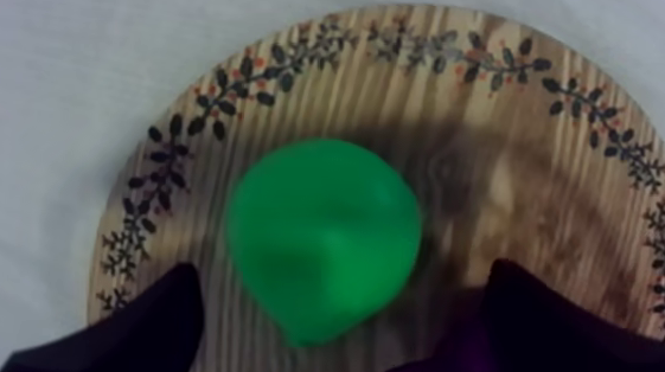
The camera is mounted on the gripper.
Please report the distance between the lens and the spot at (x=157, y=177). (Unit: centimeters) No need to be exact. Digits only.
20
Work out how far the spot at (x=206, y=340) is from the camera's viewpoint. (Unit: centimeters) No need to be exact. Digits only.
21
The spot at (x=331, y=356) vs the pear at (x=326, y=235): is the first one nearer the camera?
no
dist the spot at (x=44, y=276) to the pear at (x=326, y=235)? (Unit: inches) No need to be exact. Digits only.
7
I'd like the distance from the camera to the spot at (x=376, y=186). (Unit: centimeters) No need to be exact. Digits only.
15
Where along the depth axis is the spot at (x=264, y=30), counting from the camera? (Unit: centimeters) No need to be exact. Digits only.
20
